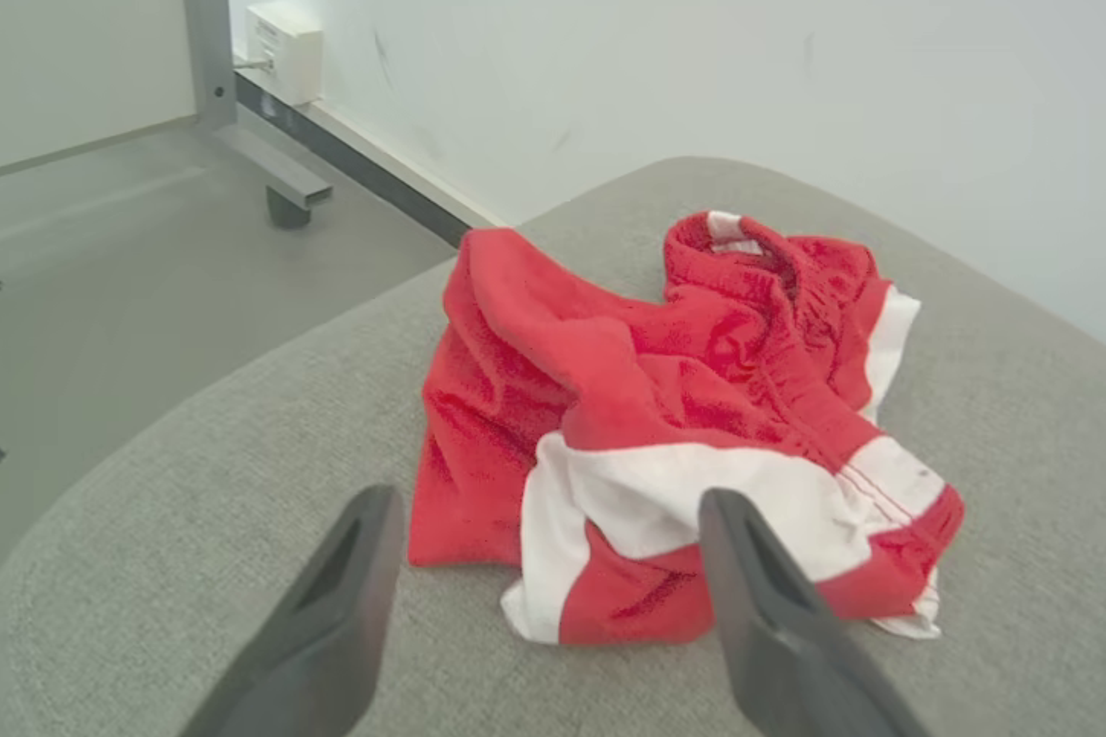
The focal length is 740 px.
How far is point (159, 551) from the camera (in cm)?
22.1
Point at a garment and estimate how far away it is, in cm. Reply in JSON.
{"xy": [614, 402], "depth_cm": 17.2}
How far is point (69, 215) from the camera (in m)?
0.901
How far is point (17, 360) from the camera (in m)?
0.724
